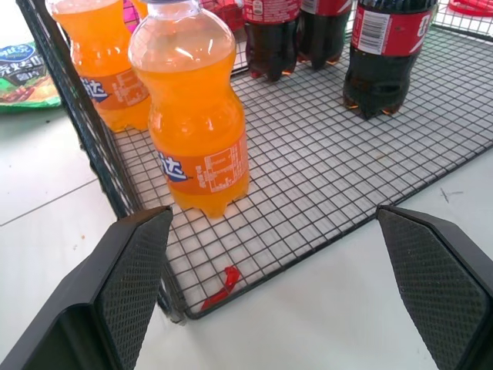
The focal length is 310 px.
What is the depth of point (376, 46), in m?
0.25
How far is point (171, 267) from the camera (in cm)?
20.5
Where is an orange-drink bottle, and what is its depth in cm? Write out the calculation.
Pixel: (196, 115)
Opposite edges: (149, 113), (240, 101)
Apparent span = sqrt((240 - 149)**2 + (113 - 101)**2) = 92 px
Actual span ~ 5.6 cm
Depth = focal length * actual span / apparent span = 310 * 5.6 / 92 = 18.9 cm
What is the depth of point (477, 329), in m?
0.06
